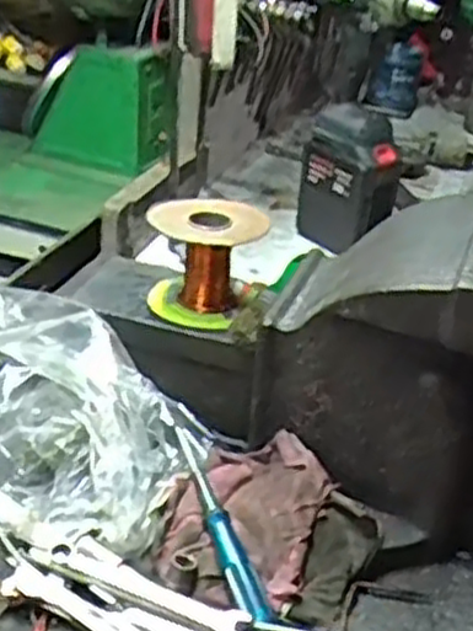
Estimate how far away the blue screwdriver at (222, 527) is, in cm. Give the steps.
Opposite edges: (175, 427), (262, 623)
Physical size parallel to the image plane ≈ 16.7 cm
Apparent size = √((262 - 175)² + (623 - 427)²) = 214 px
Focal length ≈ 890 px
Depth = focal length × physical size / apparent size = 890 × 16.7 / 214 = 69.5 cm
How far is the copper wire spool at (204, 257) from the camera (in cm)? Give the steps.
Opposite edges: (210, 198), (210, 331)
Physical size parallel to the image plane ≈ 11.0 cm
Apparent size = 331 - 198 = 133 px
Depth = focal length × physical size / apparent size = 890 × 11.0 / 133 = 73.6 cm
